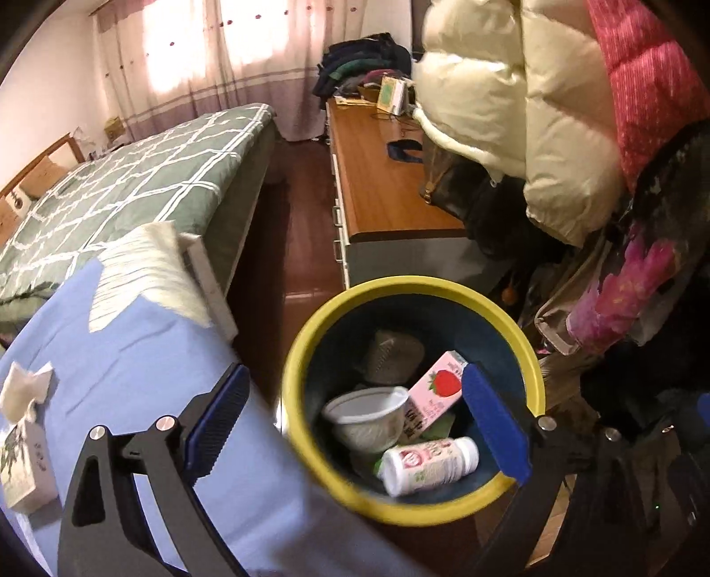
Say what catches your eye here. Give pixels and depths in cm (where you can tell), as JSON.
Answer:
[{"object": "brown tray", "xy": [392, 358], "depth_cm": 31.7}, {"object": "white cup", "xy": [366, 417], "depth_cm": 23.5}, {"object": "printed packet", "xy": [23, 466]}, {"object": "blue-covered desk", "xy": [131, 355], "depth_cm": 16.1}, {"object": "small white bottle", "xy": [427, 464], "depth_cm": 19.0}, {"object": "crumpled tissue", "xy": [25, 391]}]

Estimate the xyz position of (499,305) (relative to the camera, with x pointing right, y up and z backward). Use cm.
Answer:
(29.7, -3.4, -50.8)

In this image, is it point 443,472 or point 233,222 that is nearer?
point 443,472

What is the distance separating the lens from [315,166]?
7.125 ft

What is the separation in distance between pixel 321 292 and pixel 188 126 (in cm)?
154.6

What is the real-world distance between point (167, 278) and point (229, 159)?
908 millimetres

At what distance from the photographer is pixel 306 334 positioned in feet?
0.78

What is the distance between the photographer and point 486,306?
0.26m

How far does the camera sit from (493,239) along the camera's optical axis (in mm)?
363

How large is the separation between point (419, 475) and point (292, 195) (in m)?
1.95

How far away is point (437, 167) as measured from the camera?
21.91 inches

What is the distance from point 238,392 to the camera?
0.316 feet

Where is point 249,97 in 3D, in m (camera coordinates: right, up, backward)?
(-1.020, 1.872, -2.047)

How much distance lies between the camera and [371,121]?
3.667ft

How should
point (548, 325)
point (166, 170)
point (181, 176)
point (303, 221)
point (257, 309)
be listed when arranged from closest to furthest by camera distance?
point (548, 325), point (181, 176), point (166, 170), point (257, 309), point (303, 221)

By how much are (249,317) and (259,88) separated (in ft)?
7.42

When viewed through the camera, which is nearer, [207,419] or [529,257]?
[207,419]

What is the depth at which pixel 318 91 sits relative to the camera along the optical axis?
69.16 inches
